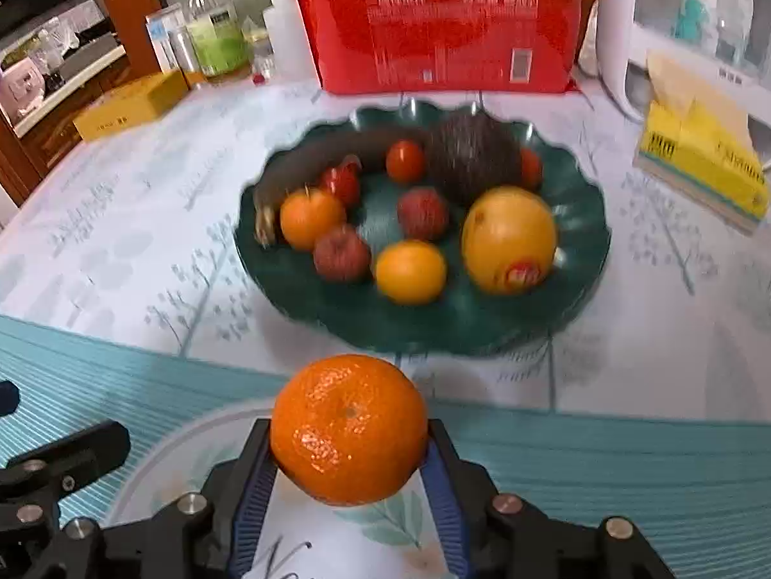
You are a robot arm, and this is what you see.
From the camera's view, to catch the mandarin at <349, 429> before it topples sideways into the dark avocado, put the support on its left or right side? Answer: Right.
If the wrist rolled 180 degrees so the camera is upside down, would the browned banana show up to the left or right of the dark avocado? Answer: Right.
Would a camera move just long enough to touch the small orange at <408, 271> be too short to touch the mandarin at <349, 429>? Answer: No.
